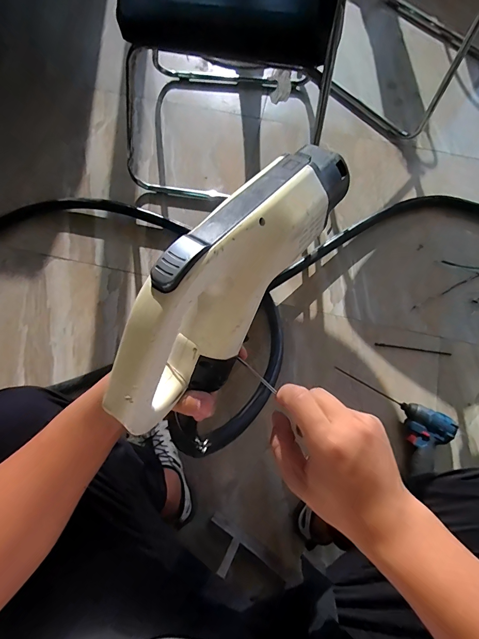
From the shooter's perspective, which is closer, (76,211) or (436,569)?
(436,569)

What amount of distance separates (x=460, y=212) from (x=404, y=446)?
70.9 cm

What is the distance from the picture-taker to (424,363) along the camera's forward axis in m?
0.921

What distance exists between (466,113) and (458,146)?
0.165 meters

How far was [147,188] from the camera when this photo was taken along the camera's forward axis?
3.438ft

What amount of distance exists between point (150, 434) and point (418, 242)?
0.896 meters

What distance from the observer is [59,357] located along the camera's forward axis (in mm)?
946

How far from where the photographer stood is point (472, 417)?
893 mm

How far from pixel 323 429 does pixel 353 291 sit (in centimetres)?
78.3

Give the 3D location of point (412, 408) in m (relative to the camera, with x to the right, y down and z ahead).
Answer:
(0.417, 0.214, 0.847)

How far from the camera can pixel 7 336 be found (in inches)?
37.14

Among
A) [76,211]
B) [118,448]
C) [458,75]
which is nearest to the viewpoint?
[118,448]

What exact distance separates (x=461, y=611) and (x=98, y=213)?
111.2 centimetres

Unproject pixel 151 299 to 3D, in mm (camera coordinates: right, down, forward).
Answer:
(-55, -13, 218)

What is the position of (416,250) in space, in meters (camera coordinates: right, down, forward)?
(0.510, -0.198, 1.009)

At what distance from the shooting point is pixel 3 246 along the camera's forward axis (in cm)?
102.5

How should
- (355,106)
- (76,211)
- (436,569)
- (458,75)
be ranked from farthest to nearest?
(458,75), (355,106), (76,211), (436,569)

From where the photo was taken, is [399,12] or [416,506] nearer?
[416,506]

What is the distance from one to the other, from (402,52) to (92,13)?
3.711 ft

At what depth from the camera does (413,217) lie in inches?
41.02

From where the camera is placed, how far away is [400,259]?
3.285ft

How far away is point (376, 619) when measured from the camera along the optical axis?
36.0cm

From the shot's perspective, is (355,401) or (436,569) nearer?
(436,569)
